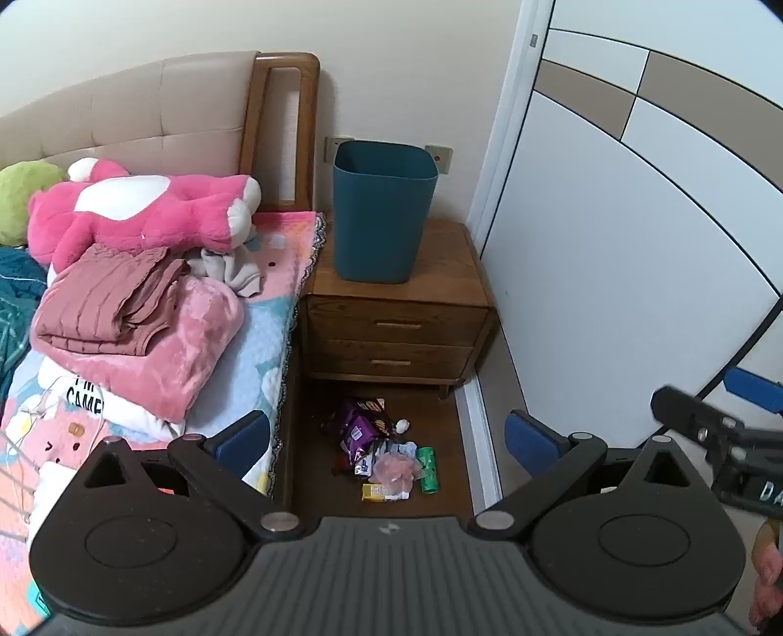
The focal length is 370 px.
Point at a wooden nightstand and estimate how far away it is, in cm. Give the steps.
Location: (422, 329)
Endpoints: (305, 292), (493, 309)
Apparent size = √((493 - 305)² + (309 - 292)²) = 189 px
Real size ≈ 45.9 cm
Depth = focal length × real size / apparent size = 370 × 45.9 / 189 = 89.9 cm
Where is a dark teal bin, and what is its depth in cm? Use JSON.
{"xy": [384, 184], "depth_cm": 66.0}
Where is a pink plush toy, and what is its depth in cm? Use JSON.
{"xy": [104, 206], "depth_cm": 61.1}
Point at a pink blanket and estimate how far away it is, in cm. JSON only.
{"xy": [164, 380], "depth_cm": 48.9}
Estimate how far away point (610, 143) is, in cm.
51.4
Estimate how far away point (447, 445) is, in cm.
112.7
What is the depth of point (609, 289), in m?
0.556
